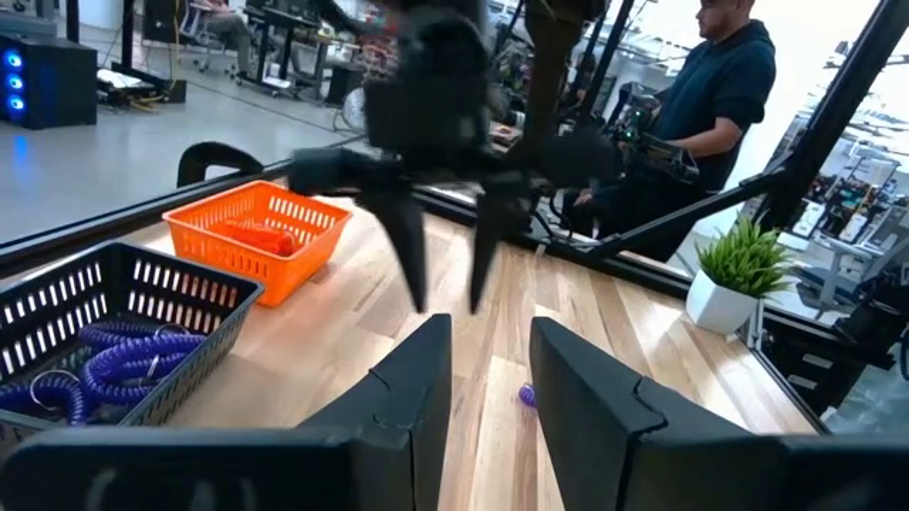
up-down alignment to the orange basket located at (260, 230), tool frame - Down 2.9 in
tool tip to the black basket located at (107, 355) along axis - 5.2 in
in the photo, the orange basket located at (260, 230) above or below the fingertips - Above
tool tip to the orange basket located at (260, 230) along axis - 13.8 in
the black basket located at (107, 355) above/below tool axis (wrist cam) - Down 3.4 in
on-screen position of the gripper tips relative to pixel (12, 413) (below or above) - Above
